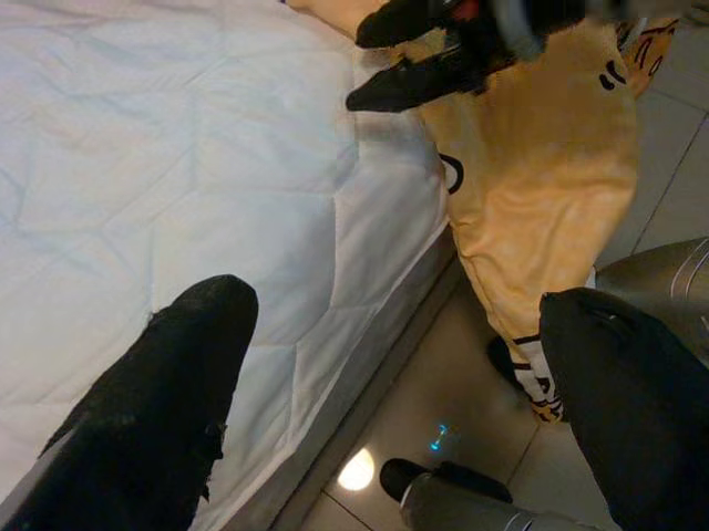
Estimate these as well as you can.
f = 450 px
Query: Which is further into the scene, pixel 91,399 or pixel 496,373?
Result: Pixel 496,373
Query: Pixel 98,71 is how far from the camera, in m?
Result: Approximately 0.341 m
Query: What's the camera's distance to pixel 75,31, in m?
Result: Approximately 0.357 m
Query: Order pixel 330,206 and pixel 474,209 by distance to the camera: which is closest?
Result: Pixel 330,206
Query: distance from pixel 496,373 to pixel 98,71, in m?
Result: Approximately 0.750 m
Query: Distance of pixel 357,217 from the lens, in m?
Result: Approximately 0.332 m
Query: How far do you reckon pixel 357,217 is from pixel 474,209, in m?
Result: Approximately 0.119 m
